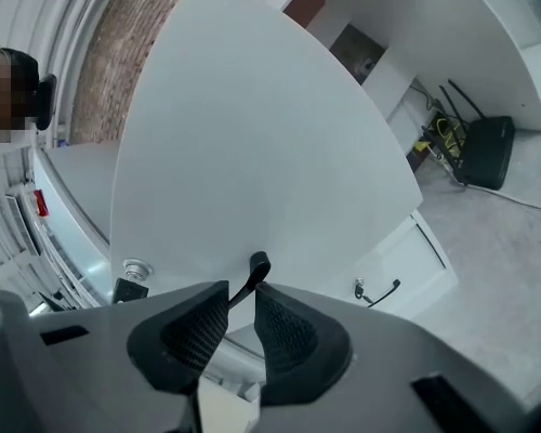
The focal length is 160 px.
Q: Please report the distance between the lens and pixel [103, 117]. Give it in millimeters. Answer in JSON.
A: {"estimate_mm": 714}
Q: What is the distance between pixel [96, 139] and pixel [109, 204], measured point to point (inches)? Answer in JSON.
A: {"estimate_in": 40}
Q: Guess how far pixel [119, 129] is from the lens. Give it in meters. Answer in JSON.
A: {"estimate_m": 0.75}
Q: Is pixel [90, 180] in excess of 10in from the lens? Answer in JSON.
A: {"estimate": true}
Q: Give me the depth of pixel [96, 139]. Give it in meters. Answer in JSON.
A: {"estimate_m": 0.80}
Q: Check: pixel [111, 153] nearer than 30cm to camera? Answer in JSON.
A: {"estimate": false}
